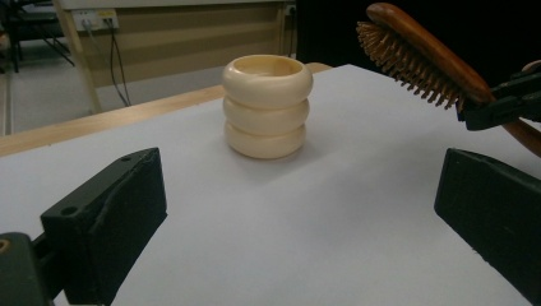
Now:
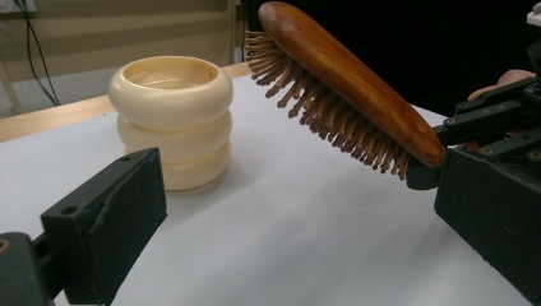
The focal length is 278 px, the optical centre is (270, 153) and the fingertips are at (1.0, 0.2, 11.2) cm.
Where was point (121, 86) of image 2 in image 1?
[232, 75]
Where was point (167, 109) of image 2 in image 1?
[268, 91]
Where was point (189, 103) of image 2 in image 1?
[284, 88]
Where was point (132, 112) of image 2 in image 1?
[240, 94]
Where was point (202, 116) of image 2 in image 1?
[292, 98]
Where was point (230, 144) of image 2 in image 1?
[305, 127]
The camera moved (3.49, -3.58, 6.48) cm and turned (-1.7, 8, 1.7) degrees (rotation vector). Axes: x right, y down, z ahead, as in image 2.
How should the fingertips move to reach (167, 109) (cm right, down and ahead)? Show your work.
Match in image 1: (268, 91)
Lens distortion: small
Corrected for the turn = (268, 91) rotated by (1.7, -8, -1.7) degrees = (227, 82)
Disparity in x = 227 - 167 = 60 px
Pixels from centre = 227 - 270 = -43 px
Depth = (focal length · move right - pixels from centre · move ahead) / disparity = (278 · 3.49 - (-43) · 6.48) / 60 = (970.22 - (-278.64)) / 60 = 1248.86 / 60 = 20.8 cm
Right of the camera = (x - centre x) · depth / focal length = (167 - 270) · 20.8 / 278 = -7.7 cm
Down from the camera = (y - centre y) · depth / focal length = (109 - 153) · 20.8 / 278 = -3.3 cm
From the fingertips = (right, down, depth) - fingertips = (-7.7, -3.3, 20.8) - (1.0, 0.2, 11.2) = (-8.7, -3.5, 9.6) cm
Would the fingertips close on that exact spot? no
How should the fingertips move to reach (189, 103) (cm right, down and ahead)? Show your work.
Match in image 1: (284, 88)
Lens distortion: small
Corrected for the turn = (284, 88) rotated by (1.7, -8, -1.7) degrees = (243, 79)
Disparity in x = 243 - 189 = 54 px
Pixels from centre = 243 - 270 = -27 px
Depth = (focal length · move right - pixels from centre · move ahead) / disparity = (278 · 3.49 - (-27) · 6.48) / 54 = (970.22 - (-174.96)) / 54 = 1145.18 / 54 = 21.2 cm
Right of the camera = (x - centre x) · depth / focal length = (189 - 270) · 21.2 / 278 = -6.2 cm
Down from the camera = (y - centre y) · depth / focal length = (103 - 153) · 21.2 / 278 = -3.8 cm
From the fingertips = (right, down, depth) - fingertips = (-6.2, -3.8, 21.2) - (1.0, 0.2, 11.2) = (-7.2, -4.0, 10.0) cm
Would the fingertips close on that exact spot? no
